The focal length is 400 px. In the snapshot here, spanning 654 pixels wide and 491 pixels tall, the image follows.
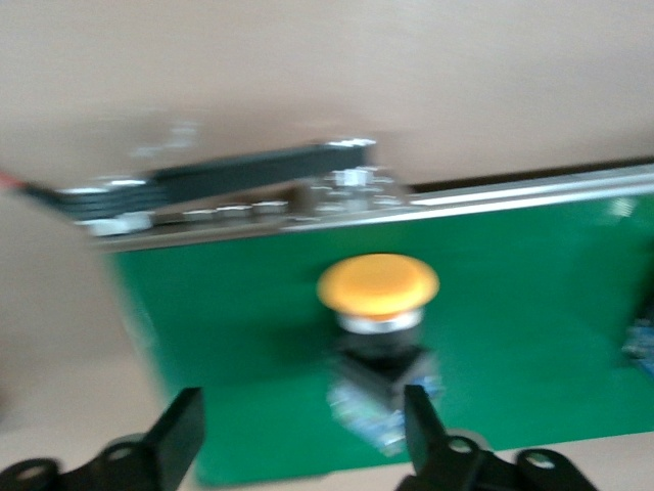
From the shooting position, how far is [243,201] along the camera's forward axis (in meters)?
0.20

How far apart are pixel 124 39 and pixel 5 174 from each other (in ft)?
0.33

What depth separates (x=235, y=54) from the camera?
0.636 feet

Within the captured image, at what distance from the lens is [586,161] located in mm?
228

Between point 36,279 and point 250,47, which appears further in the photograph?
point 36,279

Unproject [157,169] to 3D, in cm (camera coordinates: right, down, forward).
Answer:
(-9.4, -4.4, 21.5)

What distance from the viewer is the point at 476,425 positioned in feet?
0.69

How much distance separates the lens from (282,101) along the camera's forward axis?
0.20 metres

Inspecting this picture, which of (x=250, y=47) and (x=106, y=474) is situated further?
(x=250, y=47)

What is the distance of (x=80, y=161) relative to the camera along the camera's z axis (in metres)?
0.21

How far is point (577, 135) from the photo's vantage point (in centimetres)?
22.2

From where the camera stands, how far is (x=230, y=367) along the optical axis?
0.19 metres

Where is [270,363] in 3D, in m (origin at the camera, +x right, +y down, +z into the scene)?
(-0.029, 0.054, 0.190)

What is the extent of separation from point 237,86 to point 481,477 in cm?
19.3

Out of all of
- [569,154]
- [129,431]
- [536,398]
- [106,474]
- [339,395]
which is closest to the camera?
[106,474]

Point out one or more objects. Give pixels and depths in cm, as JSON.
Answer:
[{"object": "yellow-orange-capped button", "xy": [378, 286], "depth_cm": 16.1}]

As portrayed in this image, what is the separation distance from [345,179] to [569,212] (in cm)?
9.6

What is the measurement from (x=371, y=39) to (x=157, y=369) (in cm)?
19.3
